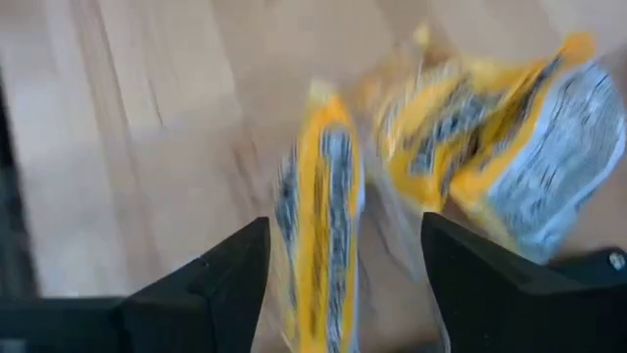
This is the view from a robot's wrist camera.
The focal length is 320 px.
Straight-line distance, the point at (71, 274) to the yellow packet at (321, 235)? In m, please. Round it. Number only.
0.21

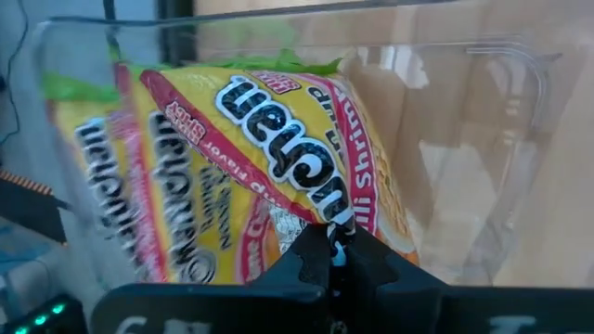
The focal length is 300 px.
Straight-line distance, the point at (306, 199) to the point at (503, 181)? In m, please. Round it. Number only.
0.14

